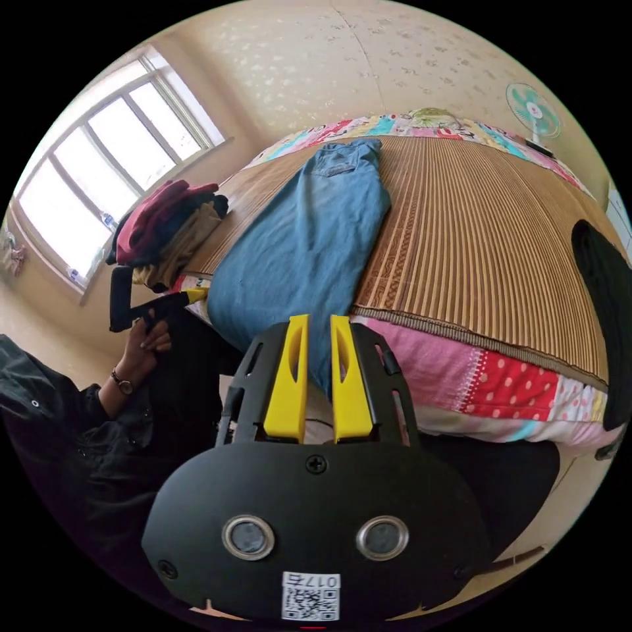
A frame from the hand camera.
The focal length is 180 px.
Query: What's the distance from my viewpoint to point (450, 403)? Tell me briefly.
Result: Maybe 130 millimeters.
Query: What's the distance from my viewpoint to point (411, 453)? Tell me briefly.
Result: Maybe 45 millimeters.
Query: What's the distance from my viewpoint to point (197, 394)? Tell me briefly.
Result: Maybe 303 millimeters.
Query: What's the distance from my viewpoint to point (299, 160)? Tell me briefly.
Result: Maybe 538 millimeters.
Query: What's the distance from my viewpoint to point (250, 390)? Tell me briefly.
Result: Maybe 71 millimeters.
